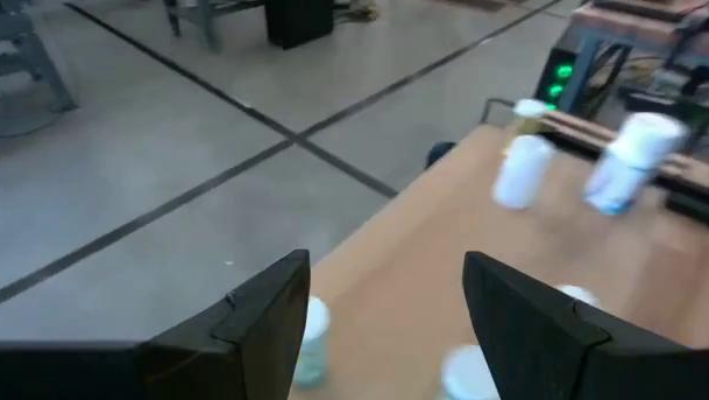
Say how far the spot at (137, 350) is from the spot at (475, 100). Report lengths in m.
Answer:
About 2.74m.
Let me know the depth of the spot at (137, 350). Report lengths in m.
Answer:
About 0.03m.
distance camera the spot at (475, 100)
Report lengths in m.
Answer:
About 2.55m.
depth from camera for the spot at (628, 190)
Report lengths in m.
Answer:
About 0.31m.
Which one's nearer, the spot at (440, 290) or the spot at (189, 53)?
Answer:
The spot at (440, 290).
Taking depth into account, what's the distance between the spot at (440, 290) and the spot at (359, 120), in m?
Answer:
About 2.12m.
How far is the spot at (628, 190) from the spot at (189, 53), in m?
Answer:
About 3.29m.
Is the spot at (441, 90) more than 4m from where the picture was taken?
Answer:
No.
